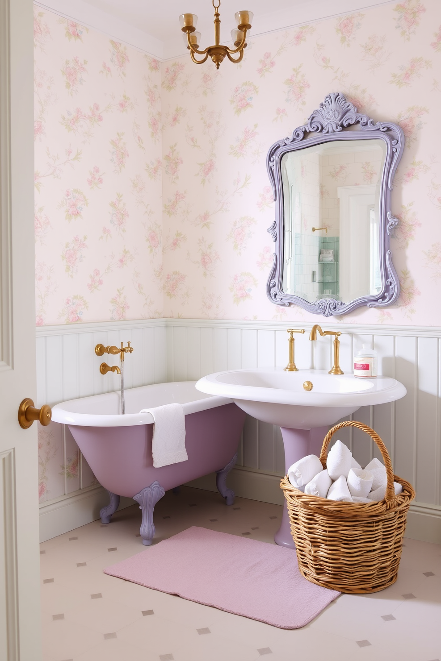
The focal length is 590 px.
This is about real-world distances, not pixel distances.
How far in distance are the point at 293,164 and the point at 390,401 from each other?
4.64 feet

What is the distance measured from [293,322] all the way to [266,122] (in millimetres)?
1110

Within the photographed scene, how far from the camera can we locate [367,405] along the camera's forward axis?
2418 mm

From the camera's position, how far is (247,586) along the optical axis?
7.61ft

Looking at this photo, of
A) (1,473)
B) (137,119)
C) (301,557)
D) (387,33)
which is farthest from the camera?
(137,119)

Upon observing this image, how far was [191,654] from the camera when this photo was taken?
190cm

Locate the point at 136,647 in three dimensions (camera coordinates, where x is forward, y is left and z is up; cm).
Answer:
(193, 27, -104)

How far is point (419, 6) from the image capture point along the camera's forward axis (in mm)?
2744

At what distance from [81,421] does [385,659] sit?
1.47m

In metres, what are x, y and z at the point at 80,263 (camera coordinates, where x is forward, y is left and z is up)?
(3.11, 0.74, 0.35)

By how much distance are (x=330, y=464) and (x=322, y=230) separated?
126cm

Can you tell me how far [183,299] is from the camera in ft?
12.0

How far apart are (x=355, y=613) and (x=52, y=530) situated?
1.50 metres

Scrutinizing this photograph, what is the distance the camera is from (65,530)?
2.93 metres

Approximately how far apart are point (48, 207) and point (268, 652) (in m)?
2.17

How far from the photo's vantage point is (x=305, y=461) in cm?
241

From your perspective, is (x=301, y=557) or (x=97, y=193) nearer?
(x=301, y=557)

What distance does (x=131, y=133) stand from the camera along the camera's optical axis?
11.2 feet

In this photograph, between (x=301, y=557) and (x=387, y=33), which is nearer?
(x=301, y=557)

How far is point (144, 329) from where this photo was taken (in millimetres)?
3545

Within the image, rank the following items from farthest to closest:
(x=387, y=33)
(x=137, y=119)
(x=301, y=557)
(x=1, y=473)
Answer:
(x=137, y=119) → (x=387, y=33) → (x=301, y=557) → (x=1, y=473)

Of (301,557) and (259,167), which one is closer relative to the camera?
(301,557)

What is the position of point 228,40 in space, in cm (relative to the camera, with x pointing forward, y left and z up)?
(333, -5, 163)
